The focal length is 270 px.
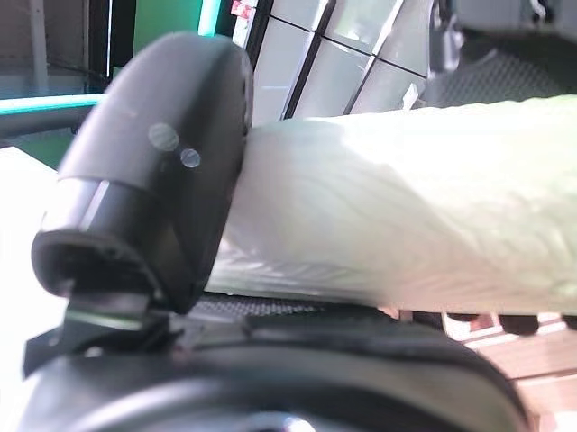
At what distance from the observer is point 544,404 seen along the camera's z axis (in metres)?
0.322

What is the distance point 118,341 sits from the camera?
5.1cm

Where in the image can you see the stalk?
(406, 207)
